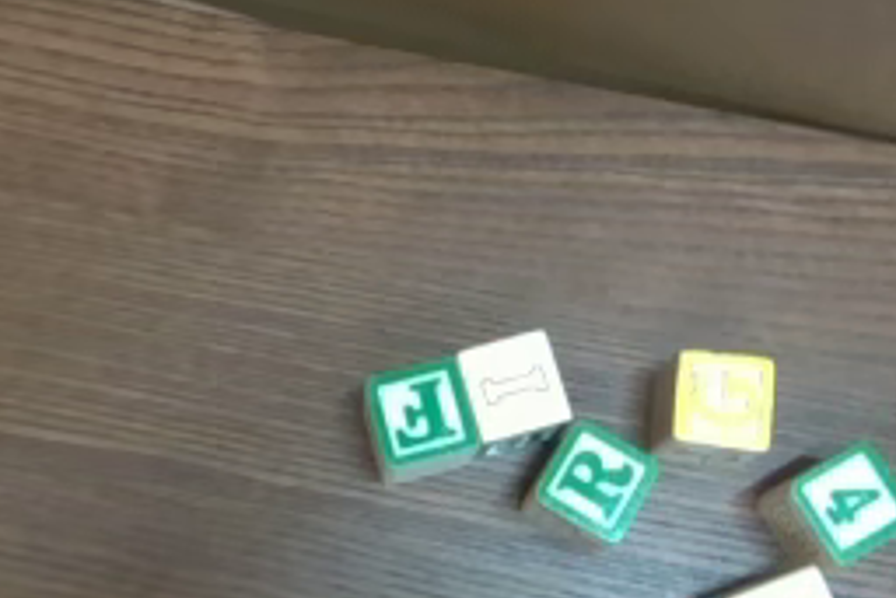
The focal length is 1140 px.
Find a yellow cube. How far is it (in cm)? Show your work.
Position in the image: (715, 386)
Endpoints: (656, 402), (771, 402)
Apparent span = 771 - 656 = 115 px
Real span ≈ 3.5 cm
Distance from the camera = focal length * real span / apparent span = 1140 * 3.5 / 115 = 34.7 cm
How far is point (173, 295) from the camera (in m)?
0.396
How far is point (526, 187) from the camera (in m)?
0.403
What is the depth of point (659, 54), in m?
0.395
